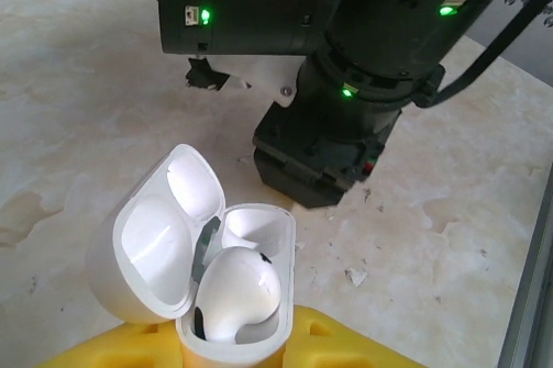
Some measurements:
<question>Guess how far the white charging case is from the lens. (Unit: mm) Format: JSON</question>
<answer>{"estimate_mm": 78}</answer>
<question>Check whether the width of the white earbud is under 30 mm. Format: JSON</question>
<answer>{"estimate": true}</answer>
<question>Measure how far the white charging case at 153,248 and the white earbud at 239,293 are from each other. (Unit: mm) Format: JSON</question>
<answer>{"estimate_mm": 18}</answer>
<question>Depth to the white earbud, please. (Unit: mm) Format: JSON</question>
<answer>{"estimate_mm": 74}</answer>
